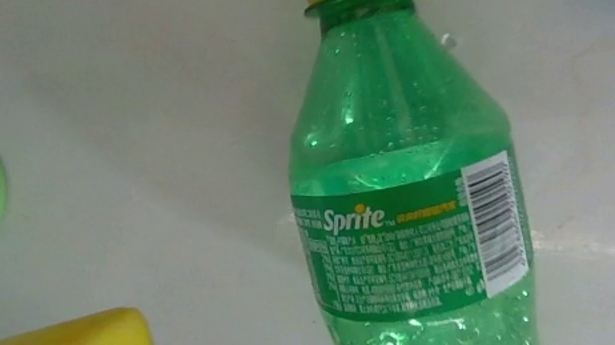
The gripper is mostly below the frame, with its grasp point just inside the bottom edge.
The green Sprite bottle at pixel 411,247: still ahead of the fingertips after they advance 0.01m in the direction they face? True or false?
True.
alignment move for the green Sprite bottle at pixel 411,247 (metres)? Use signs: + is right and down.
0.004, -0.001
